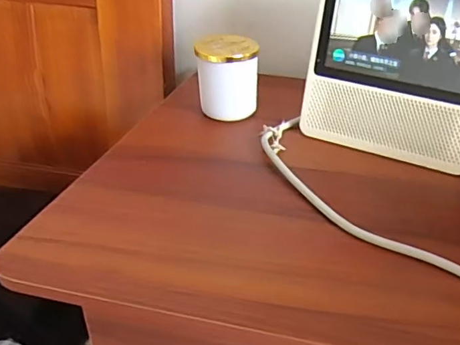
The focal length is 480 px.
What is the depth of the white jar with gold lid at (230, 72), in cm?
58.0
